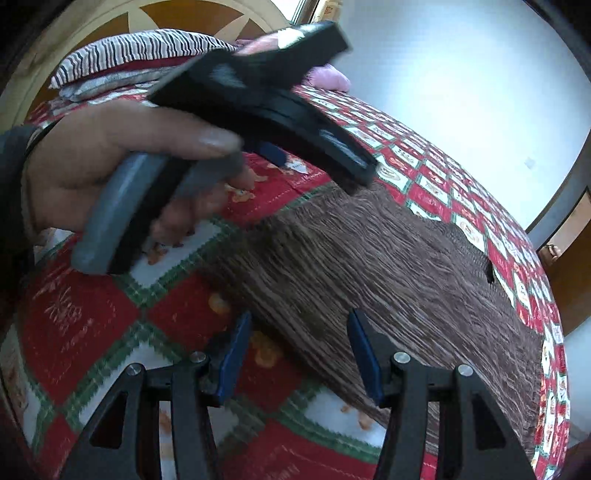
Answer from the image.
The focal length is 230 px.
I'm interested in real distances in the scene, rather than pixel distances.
need distance point 393,84 to point 383,304

Approximately 206.6 cm

Compare the depth of point 408,76 and point 301,400. Which is farther?

Point 408,76

Give me the depth of point 383,304.

Approximately 15.9 cm

Measure point 200,366 to point 196,154, straight line.

Approximately 8.3 cm

